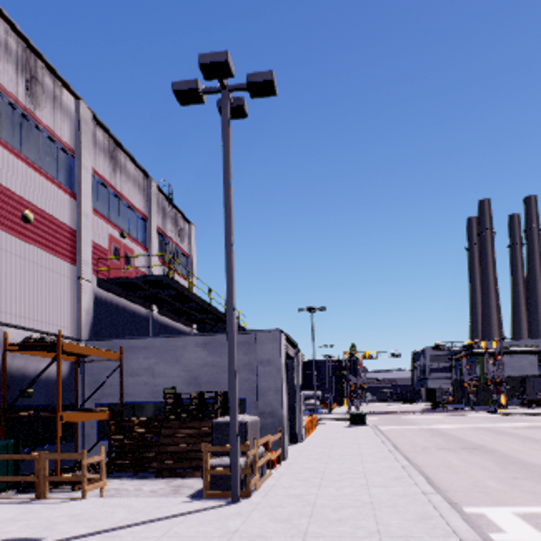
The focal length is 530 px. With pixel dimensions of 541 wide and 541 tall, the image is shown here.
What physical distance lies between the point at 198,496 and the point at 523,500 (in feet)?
26.2

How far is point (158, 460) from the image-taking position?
16.9 m

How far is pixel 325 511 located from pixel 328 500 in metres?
1.24

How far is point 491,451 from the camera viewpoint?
22.0 m

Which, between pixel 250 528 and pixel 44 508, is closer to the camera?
pixel 250 528

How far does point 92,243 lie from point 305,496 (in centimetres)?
1583

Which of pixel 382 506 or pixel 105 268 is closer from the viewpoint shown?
pixel 382 506

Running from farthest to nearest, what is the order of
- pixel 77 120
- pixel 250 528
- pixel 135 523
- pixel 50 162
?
pixel 77 120
pixel 50 162
pixel 135 523
pixel 250 528

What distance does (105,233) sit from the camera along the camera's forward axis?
25.0m

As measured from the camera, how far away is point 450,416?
5677 cm

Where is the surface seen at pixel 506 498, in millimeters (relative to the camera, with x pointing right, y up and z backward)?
(5754, -5558, -12127)

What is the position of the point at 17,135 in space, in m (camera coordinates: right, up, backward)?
(-8.58, 4.36, -19.23)

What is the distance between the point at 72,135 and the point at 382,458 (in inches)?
698

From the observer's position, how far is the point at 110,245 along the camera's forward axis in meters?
25.3

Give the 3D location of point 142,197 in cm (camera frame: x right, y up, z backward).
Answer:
(-698, 371, -3026)

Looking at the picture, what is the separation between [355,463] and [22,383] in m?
11.5

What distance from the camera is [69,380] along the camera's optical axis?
20.2m

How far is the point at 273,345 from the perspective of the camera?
20.0 meters

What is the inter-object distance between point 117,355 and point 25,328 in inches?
143

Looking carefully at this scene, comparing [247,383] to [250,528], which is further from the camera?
[247,383]

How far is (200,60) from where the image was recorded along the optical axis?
12.6m

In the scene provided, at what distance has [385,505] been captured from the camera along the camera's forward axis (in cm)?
1060

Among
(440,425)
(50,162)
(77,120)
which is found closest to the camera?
(50,162)
